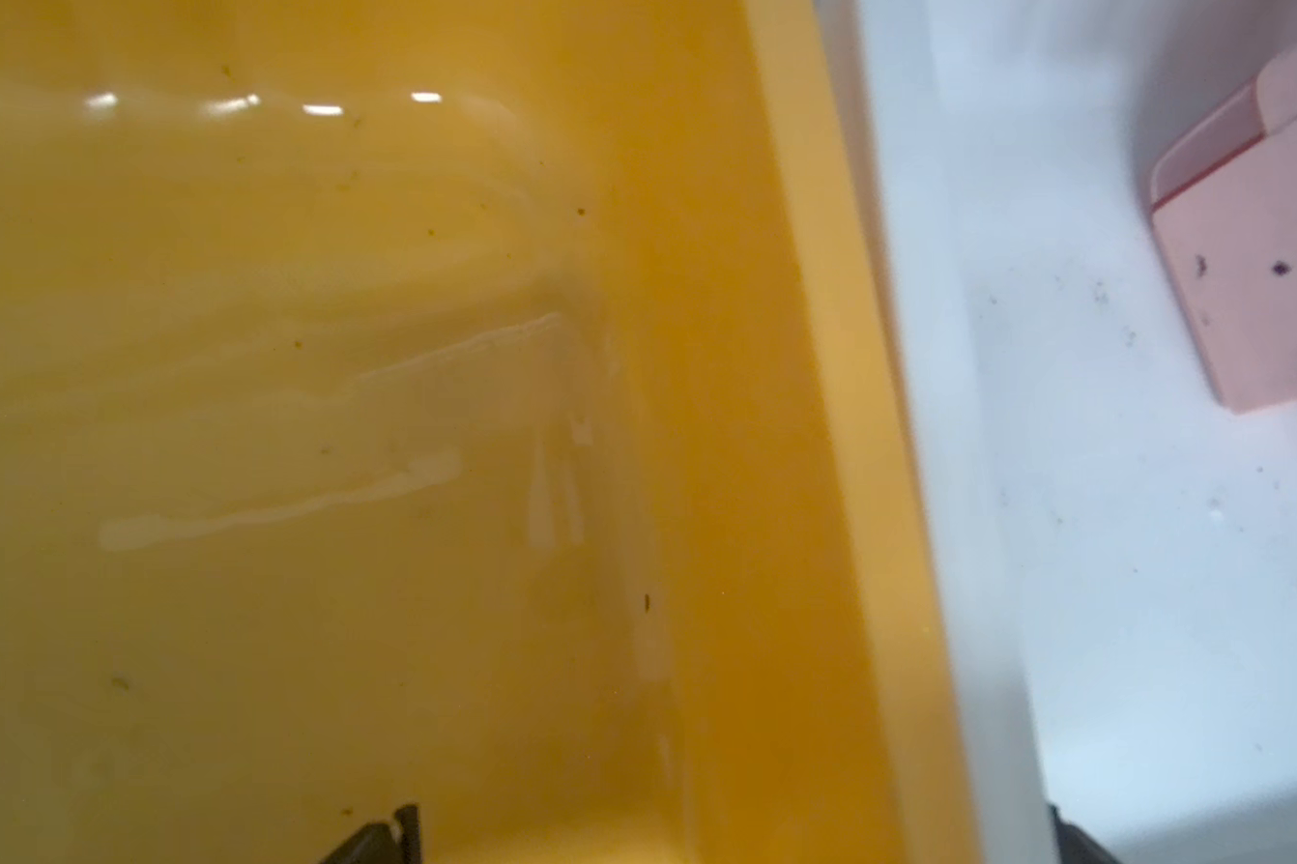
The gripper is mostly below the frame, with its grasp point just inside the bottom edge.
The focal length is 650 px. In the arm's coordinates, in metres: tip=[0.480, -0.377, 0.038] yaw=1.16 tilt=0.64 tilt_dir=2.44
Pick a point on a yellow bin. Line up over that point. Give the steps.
Yellow bin: pixel (333, 459)
Where the gripper would land: (680, 804)
Offset right in the picture ≈ -0.062 m
Offset up in the picture ≈ 0.057 m
Picture right, in the arm's axes = (cos(yaw), sin(yaw)) = (cos(1.16), sin(1.16)) = (0.399, 0.917)
Picture up, in the arm's axes = (-sin(yaw), cos(yaw)) = (-0.917, 0.399)
Move = offset right * picture right + offset up * picture up = -0.062 * (0.399, 0.917) + 0.057 * (-0.917, 0.399) = (-0.077, -0.034) m
Target = tip + move = (0.480, -0.377) + (-0.077, -0.034) = (0.403, -0.411) m
Distance to move = sqrt((-0.077)^2 + (-0.034)^2) = 0.084 m
Already lined up (within 0.02 m)? 0.084 >= 0.02, so no
